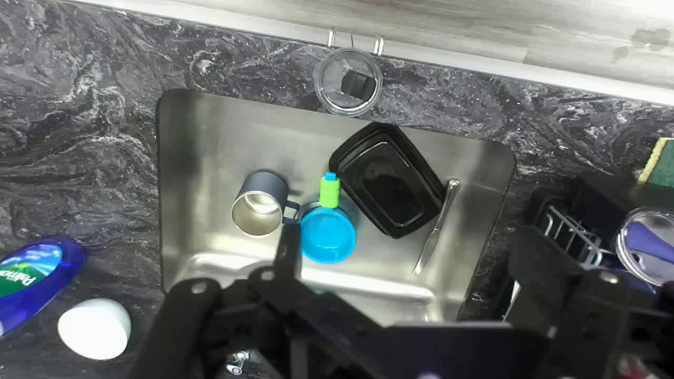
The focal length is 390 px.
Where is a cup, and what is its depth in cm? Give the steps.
Position in the image: (260, 201)
Edge pixels: (231, 215), (288, 192)
Size in the image = sqrt((288 - 231)**2 + (215 - 192)**2) = 61 px
True size ~ 11.0 cm
Distance = focal length * true size / size in the image = 390 * 11.0 / 61 = 70.3 cm
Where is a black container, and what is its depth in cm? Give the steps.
Position in the image: (392, 185)
Edge pixels: (352, 135), (424, 223)
Size in the image = sqrt((424 - 352)**2 + (223 - 135)**2) = 114 px
True size ~ 21.5 cm
Distance = focal length * true size / size in the image = 390 * 21.5 / 114 = 73.6 cm
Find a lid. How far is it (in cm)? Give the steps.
Position in the image: (347, 72)
Edge pixels: (323, 104), (374, 60)
Size in the image = sqrt((374 - 323)**2 + (104 - 60)**2) = 67 px
True size ~ 8.7 cm
Distance = focal length * true size / size in the image = 390 * 8.7 / 67 = 50.6 cm
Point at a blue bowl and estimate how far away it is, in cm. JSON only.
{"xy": [328, 230], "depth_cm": 77.3}
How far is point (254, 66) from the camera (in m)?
0.515
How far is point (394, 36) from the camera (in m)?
0.632
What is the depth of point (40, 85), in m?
0.550
